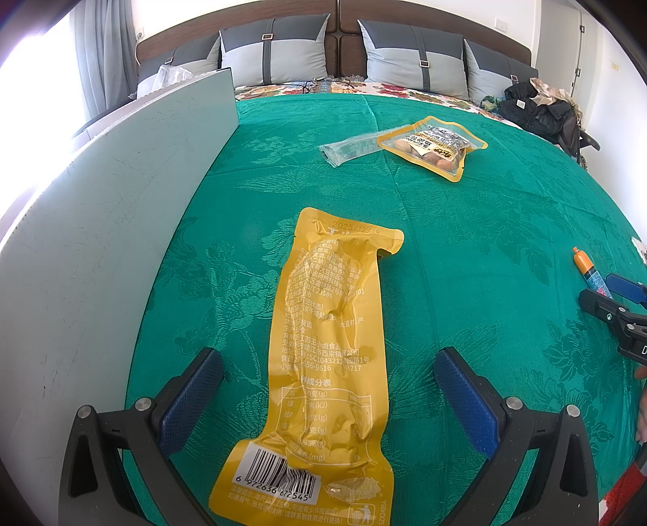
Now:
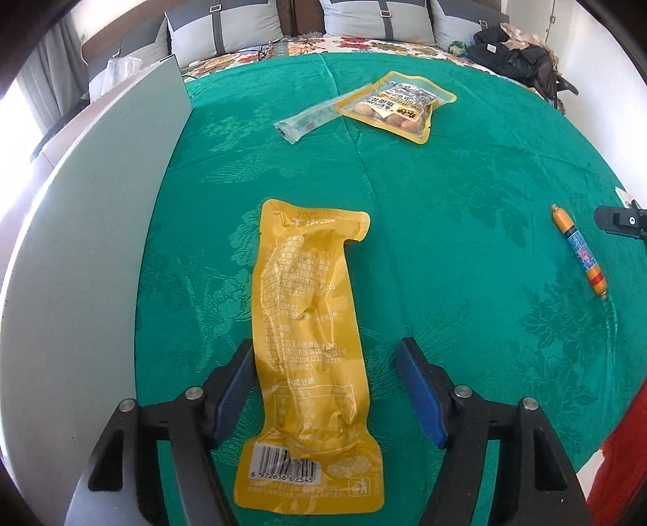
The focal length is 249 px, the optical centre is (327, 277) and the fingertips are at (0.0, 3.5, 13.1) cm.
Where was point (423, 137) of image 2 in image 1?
[457, 176]
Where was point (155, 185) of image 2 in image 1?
[194, 182]
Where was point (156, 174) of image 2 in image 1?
[197, 173]
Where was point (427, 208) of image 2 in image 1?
[458, 239]
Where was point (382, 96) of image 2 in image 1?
[421, 136]
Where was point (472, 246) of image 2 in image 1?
[499, 277]
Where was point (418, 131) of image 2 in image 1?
[452, 170]
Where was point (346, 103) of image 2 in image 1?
[387, 138]
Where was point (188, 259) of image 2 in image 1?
[217, 252]
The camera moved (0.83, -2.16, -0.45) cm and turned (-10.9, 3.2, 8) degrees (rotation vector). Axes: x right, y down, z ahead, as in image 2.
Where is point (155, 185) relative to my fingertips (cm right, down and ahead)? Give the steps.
Same point in image 1: (194, 182)
Lens distortion: too large to triangulate
Depth ≈ 18.0 cm
Right of the camera ≈ -16.0 cm
Down from the camera ≈ -8.7 cm
Offset = (right, down, depth) - fingertips = (-16.0, -8.7, 18.0) - (0.0, 3.5, 13.1) = (-16.0, -12.2, 4.9) cm
Between the fingers? no
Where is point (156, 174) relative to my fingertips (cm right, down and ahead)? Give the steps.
Same point in image 1: (197, 173)
Lens distortion: too large to triangulate
Depth ≈ 18.3 cm
Right of the camera ≈ -16.4 cm
Down from the camera ≈ -10.0 cm
Offset = (right, down, depth) - fingertips = (-16.4, -10.0, 18.3) - (0.0, 3.5, 13.1) = (-16.4, -13.5, 5.2) cm
Between the fingers? no
